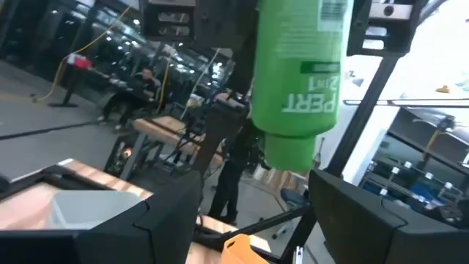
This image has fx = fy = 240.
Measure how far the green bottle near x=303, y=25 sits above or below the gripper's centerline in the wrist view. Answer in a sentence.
The gripper's vertical error to the green bottle, expressed in its own frame, is 64 millimeters up.
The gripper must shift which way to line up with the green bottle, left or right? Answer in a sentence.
The green bottle lies to the gripper's right.
